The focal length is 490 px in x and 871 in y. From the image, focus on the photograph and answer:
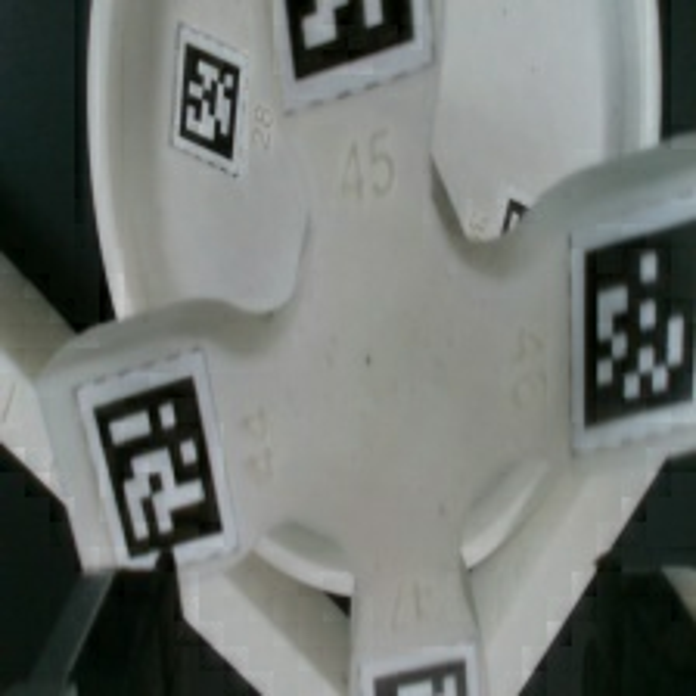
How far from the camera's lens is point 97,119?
0.577 feet

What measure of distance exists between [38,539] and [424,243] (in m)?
0.228

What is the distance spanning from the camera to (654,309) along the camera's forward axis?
87mm

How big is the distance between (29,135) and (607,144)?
22.5 cm

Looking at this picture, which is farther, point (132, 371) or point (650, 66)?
point (650, 66)

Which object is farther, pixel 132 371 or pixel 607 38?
pixel 607 38

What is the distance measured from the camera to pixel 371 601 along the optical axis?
100mm

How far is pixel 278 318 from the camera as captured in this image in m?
0.092

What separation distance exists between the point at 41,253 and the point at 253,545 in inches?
6.25

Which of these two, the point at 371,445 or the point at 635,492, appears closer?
the point at 371,445

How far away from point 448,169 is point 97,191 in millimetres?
132

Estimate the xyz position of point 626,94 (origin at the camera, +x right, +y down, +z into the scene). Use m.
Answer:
(0.100, -0.051, 0.180)

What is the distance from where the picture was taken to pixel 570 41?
18.3 cm

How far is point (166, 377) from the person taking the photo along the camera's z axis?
0.298 feet

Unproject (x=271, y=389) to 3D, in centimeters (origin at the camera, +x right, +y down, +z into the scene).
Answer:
(-1.5, 0.5, 9.1)

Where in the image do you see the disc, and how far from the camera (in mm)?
(156, 265), 197 mm

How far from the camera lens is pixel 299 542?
8.83 inches

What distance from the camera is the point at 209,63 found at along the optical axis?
0.185m
